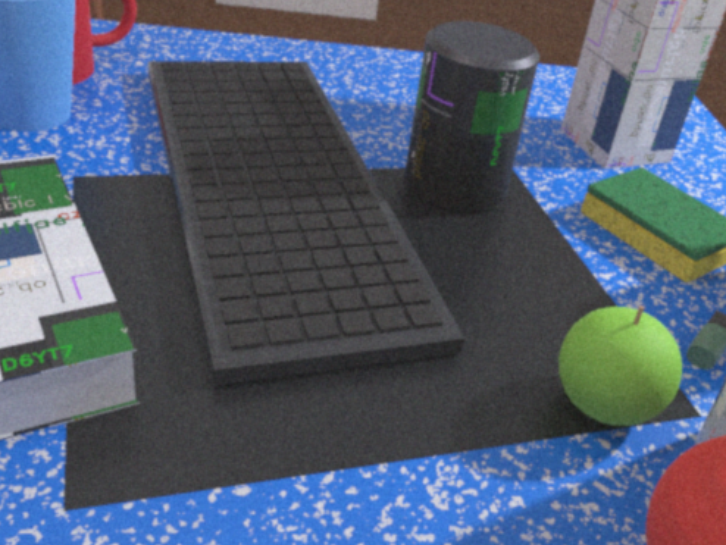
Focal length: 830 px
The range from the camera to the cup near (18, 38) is 53.9 cm.
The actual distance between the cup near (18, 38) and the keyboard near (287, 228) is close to 21.6 cm.
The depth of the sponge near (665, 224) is 53.4 cm.
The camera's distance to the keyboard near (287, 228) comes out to 49.4 cm.
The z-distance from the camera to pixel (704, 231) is 53.2 cm.
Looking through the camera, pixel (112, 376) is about 38.1 cm away.
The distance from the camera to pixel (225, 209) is 50.9 cm.
